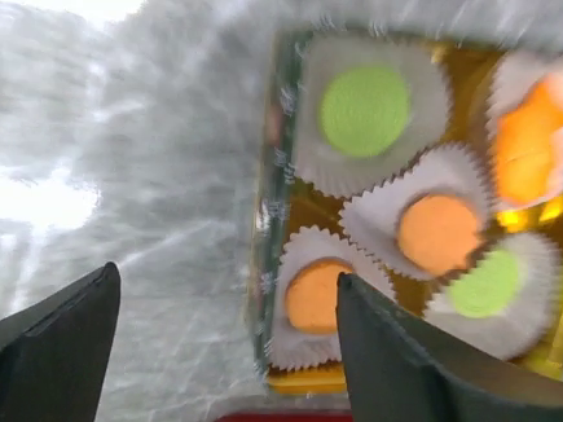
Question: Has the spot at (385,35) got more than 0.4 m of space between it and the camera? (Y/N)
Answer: N

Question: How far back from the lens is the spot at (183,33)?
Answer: The spot at (183,33) sits about 0.229 m away.

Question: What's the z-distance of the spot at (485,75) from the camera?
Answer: The depth is 0.256 m.

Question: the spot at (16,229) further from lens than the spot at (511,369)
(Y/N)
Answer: Y

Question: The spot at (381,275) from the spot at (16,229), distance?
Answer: Close to 0.184 m.

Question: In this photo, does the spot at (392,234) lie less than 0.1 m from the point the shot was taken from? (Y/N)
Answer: N

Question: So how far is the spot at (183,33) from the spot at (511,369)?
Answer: I get 0.198 m.

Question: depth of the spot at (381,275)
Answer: It's roughly 0.262 m from the lens.

